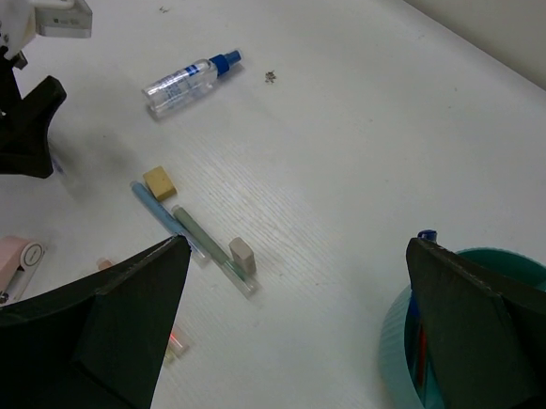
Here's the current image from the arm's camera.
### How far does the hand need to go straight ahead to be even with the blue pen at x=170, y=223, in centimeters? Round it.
about 14 centimeters

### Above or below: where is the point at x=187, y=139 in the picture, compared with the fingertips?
above

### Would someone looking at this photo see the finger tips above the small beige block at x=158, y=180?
no

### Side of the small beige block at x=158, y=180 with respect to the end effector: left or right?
left

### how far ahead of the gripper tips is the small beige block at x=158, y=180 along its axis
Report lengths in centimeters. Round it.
about 18 centimeters

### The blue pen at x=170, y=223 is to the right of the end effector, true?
no

